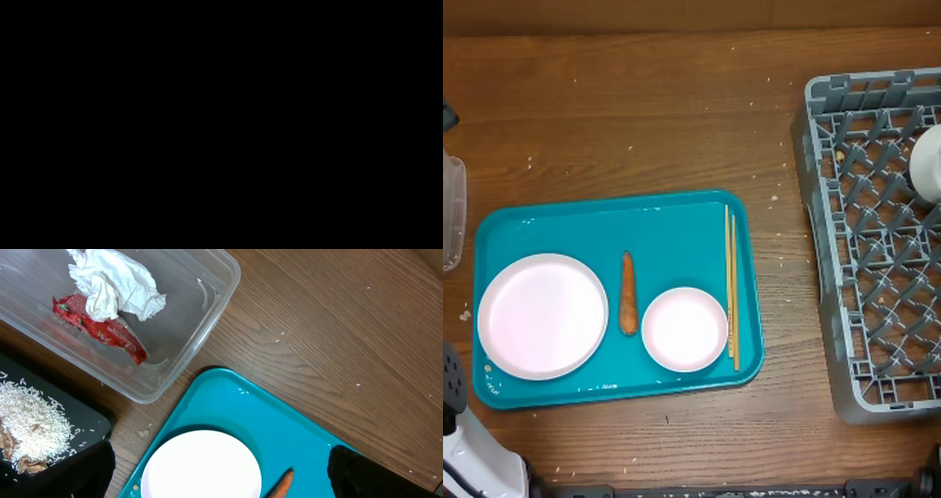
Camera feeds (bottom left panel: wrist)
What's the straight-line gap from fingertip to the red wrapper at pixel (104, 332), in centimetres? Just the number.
26.4
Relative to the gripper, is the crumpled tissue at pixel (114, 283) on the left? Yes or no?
Yes
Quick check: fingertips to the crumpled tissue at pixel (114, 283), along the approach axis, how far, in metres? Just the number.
0.229
